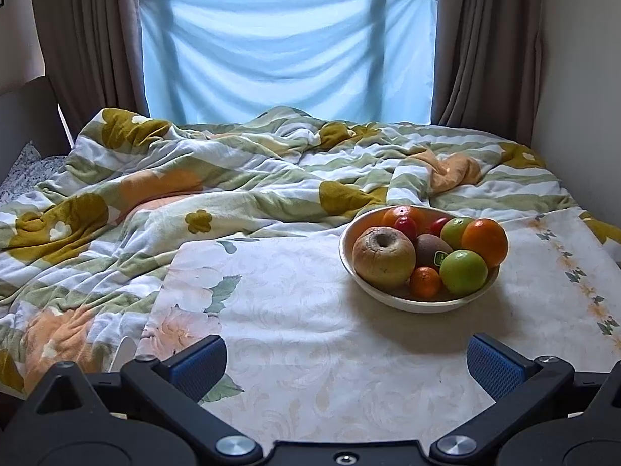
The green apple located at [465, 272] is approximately 52 millimetres in width.
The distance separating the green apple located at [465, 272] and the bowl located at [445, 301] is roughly 43 millimetres.
